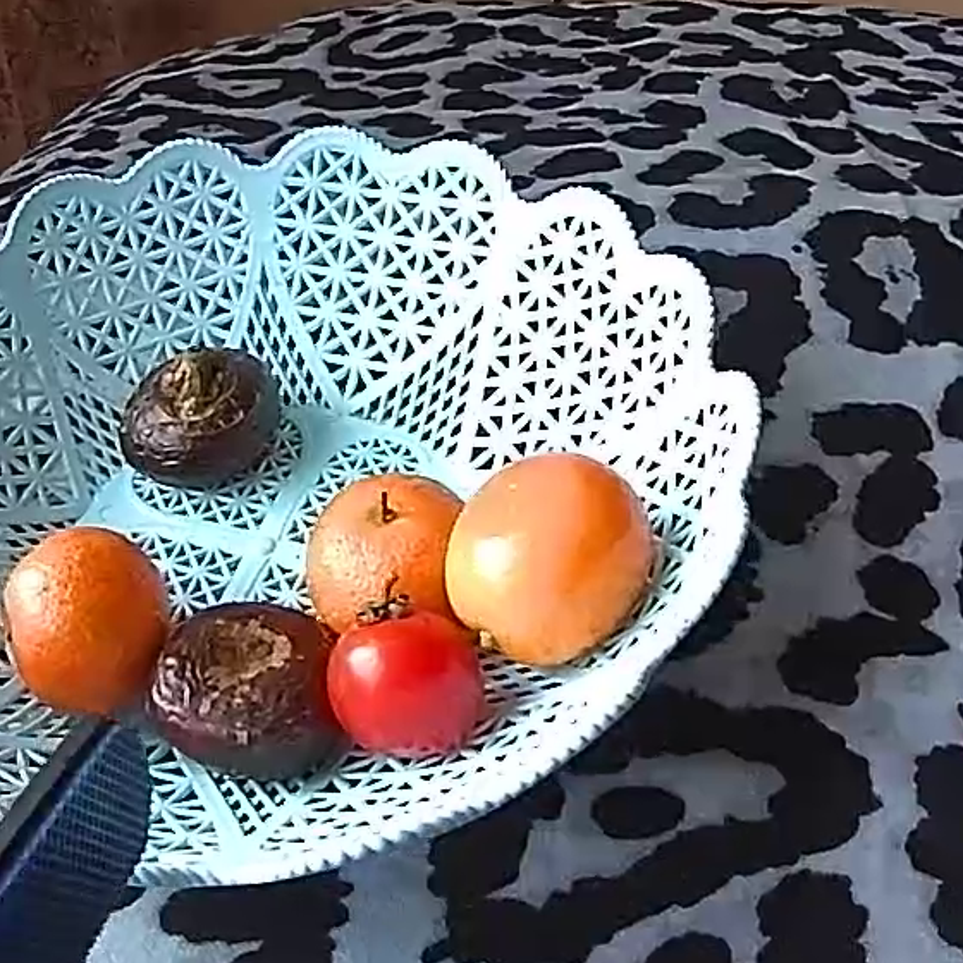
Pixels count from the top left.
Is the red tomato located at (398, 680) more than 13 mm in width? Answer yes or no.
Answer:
yes
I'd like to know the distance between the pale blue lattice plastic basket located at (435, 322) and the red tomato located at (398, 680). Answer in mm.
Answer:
127 mm
